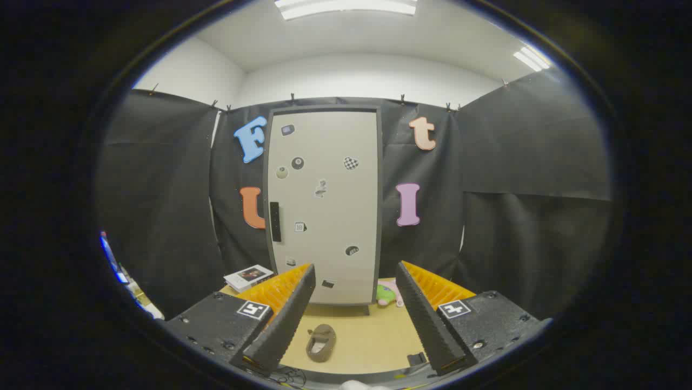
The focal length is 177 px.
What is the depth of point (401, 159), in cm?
116.9
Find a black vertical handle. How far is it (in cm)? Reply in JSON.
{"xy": [275, 221], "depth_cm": 55.1}
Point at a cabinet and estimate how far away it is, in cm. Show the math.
Pixel: (323, 208)
Opposite edges: (267, 208), (378, 208)
Size in the image = 378 − 267 = 111 px
Real size ≈ 36.8 cm
Depth = focal length × real size ÷ size in the image = 177 × 36.8 ÷ 111 = 58.7 cm
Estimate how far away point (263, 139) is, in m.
1.093
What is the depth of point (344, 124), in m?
0.545
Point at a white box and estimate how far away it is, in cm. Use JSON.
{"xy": [248, 277], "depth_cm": 72.3}
